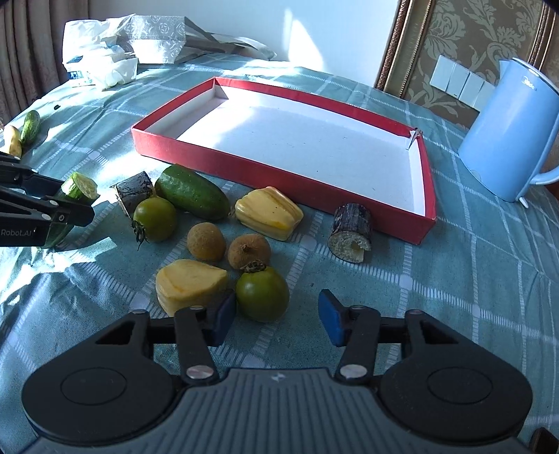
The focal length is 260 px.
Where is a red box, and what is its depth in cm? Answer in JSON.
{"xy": [328, 153], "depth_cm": 29.2}
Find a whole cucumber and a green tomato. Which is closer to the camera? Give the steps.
Whole cucumber: at (187, 189), depth ≈ 19.7 cm
Green tomato: at (262, 292), depth ≈ 15.1 cm
Compare the depths: 15.1 < 19.7
Closer: green tomato
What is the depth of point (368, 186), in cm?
26.5
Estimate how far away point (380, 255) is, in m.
0.214
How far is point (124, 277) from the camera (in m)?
0.169
